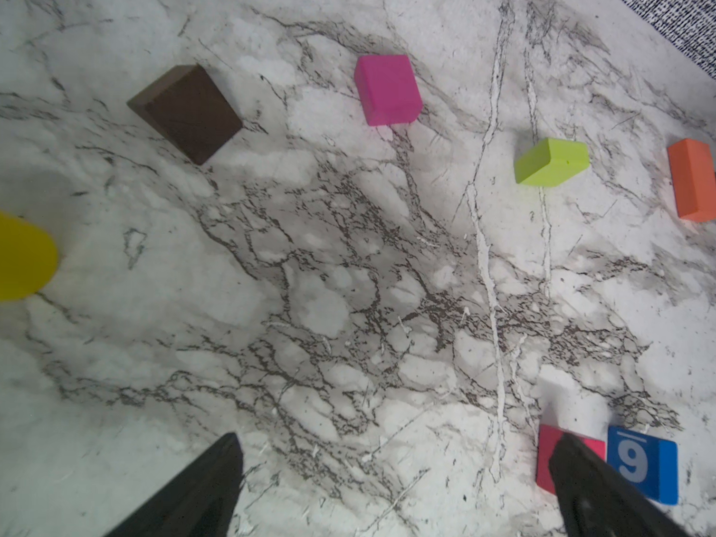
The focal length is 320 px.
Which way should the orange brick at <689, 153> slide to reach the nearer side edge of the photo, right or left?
right

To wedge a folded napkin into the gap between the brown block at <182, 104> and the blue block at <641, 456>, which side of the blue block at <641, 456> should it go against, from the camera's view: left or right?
left

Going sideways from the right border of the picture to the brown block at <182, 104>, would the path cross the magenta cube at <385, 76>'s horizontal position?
yes

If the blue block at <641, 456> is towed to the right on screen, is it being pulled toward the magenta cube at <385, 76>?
no

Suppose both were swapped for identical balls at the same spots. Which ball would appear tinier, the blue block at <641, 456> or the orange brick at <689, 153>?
the orange brick

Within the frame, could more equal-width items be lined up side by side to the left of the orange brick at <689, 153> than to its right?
yes

